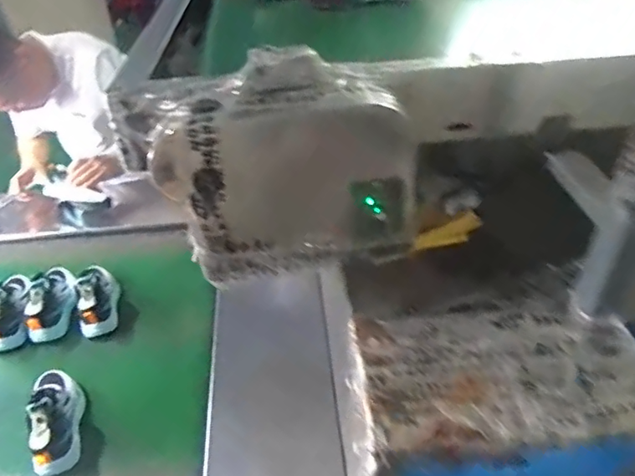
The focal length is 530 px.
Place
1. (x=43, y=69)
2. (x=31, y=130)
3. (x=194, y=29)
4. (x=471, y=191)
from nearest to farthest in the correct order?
(x=471, y=191) → (x=194, y=29) → (x=43, y=69) → (x=31, y=130)

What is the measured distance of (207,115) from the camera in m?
0.532

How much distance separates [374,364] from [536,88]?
37.9cm

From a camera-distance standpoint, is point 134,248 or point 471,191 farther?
point 134,248

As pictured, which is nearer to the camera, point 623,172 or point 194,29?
point 623,172

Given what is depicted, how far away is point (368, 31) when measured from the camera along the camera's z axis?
105.4 cm

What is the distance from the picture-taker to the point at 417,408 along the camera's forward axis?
51.0cm

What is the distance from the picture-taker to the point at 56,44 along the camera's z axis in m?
1.397

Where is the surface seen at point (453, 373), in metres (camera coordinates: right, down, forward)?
(0.143, 0.143, 0.548)

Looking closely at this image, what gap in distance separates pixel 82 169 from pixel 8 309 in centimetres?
47.6

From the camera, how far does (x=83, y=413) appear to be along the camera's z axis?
1.033 meters

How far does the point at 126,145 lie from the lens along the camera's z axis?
60.7cm

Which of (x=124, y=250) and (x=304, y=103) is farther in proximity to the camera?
(x=124, y=250)

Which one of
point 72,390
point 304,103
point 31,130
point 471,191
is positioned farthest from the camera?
point 31,130

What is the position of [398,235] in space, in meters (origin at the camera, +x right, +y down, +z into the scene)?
(0.098, -0.003, 0.636)

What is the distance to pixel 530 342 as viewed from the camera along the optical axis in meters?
0.574

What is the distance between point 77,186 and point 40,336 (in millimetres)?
476

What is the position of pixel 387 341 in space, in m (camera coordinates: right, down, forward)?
(0.079, 0.117, 0.587)

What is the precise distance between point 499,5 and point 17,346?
1.251 m

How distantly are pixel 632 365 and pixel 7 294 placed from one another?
1.187 m

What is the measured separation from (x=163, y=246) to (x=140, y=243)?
0.227 feet

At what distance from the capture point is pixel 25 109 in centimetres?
146.4

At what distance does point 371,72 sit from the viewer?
1.993 feet
